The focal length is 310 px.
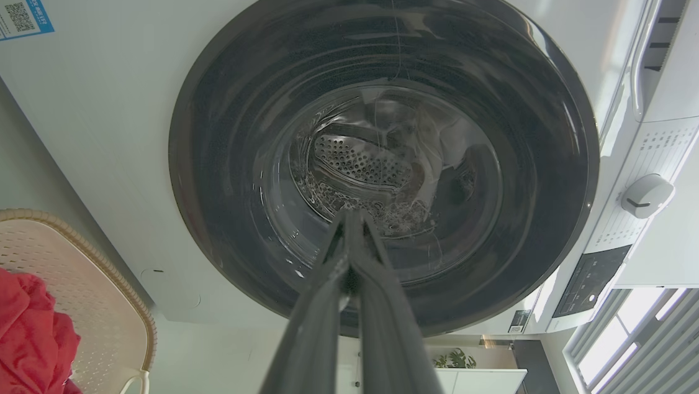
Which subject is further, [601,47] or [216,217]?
[216,217]

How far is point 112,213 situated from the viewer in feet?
1.419

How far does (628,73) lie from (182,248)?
0.568 m

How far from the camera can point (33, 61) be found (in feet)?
0.994

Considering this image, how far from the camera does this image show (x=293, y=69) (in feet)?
0.884

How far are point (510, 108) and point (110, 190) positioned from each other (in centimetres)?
49.7

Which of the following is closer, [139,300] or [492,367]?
[139,300]

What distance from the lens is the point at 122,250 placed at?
0.484 meters

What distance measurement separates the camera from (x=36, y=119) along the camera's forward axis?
350 mm

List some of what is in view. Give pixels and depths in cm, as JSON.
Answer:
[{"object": "basket", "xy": [105, 294], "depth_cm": 38.2}]

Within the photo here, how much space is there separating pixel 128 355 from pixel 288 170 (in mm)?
338

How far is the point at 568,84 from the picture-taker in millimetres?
249

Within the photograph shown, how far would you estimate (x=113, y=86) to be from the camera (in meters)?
0.310

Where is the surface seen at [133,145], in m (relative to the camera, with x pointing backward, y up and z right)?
(-0.352, 0.062, -0.257)

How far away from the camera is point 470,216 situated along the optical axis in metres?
0.382

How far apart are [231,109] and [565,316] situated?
496 mm

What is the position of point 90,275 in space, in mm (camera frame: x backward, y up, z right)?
(-362, -97, -318)

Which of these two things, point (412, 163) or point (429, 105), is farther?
point (412, 163)
